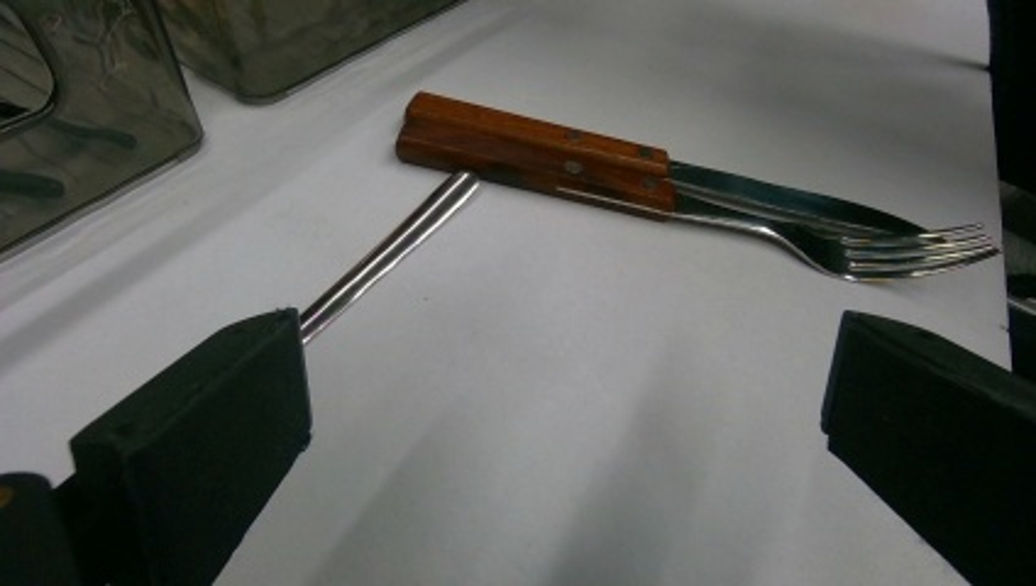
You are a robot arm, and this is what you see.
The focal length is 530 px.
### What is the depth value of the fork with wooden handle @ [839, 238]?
0.184m

